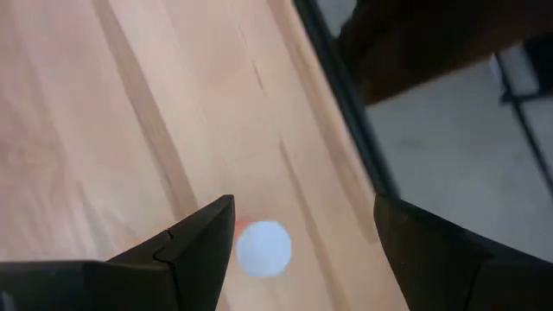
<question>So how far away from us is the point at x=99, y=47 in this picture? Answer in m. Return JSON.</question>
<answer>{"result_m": 0.185}</answer>
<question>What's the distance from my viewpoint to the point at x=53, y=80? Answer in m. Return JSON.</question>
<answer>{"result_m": 0.175}</answer>
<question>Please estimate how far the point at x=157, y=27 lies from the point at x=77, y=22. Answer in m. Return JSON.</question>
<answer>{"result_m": 0.050}</answer>
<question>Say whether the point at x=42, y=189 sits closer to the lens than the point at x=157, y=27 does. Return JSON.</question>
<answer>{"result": true}</answer>
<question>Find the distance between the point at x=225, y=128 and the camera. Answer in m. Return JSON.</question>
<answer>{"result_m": 0.199}</answer>
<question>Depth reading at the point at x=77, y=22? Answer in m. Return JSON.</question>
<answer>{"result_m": 0.184}</answer>
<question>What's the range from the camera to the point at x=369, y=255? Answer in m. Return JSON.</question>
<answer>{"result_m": 0.213}</answer>
